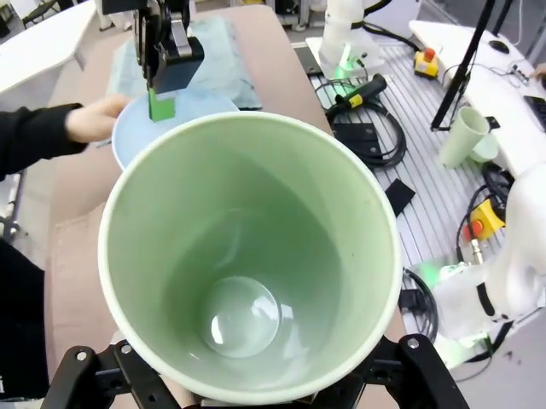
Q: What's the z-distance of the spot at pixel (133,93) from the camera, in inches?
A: 25.7 in
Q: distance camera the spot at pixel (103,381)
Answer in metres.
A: 0.083 m
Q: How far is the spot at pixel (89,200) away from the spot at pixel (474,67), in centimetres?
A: 121.1 cm
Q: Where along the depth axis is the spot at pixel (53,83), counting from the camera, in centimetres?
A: 211.6 cm
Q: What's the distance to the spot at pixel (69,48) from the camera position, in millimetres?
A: 841 mm
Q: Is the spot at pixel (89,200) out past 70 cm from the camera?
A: No
